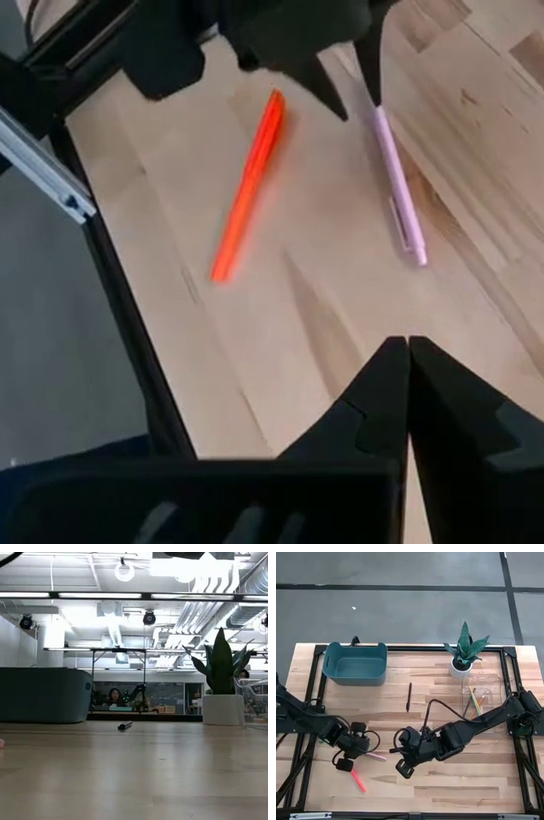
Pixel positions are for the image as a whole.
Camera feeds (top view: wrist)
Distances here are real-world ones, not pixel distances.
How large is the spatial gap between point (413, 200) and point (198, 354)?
0.182m

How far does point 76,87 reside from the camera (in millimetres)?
464

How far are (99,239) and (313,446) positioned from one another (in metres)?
0.399

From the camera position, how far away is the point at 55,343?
170.6 centimetres

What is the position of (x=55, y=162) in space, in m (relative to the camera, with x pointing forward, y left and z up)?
(0.438, 0.173, 0.090)

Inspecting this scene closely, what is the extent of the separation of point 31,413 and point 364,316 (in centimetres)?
165.5

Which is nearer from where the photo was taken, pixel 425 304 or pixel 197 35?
pixel 197 35

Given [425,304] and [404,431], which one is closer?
[404,431]

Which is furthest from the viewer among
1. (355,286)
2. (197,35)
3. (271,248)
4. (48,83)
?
(48,83)

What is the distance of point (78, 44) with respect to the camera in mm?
474

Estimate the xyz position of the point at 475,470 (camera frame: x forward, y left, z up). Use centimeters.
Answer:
(5.7, -2.5, -2.5)

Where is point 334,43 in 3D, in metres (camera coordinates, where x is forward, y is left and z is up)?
(0.186, -0.024, 0.088)

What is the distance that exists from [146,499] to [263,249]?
314 millimetres

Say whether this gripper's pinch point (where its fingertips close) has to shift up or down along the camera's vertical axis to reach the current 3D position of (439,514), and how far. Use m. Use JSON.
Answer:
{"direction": "down", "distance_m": 0.020}

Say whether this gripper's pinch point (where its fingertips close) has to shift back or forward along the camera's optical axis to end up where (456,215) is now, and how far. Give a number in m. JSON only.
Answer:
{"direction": "forward", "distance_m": 0.180}

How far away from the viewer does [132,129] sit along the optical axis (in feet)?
1.440

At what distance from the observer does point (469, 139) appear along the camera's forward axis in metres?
0.291

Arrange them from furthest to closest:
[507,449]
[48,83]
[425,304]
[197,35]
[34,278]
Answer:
[34,278]
[48,83]
[425,304]
[197,35]
[507,449]

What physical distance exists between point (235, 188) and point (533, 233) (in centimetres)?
21.1

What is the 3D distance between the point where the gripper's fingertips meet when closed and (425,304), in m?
0.189

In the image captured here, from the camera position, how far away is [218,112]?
39.6 cm

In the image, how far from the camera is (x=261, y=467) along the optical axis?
1.41 inches

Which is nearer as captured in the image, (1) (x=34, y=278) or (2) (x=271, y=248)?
(2) (x=271, y=248)

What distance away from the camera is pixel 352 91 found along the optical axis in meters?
0.340

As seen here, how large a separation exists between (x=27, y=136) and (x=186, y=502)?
1.476 ft

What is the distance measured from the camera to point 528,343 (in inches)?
9.87

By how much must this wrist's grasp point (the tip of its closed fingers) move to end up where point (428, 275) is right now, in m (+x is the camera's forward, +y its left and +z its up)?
(0.182, -0.064, 0.016)
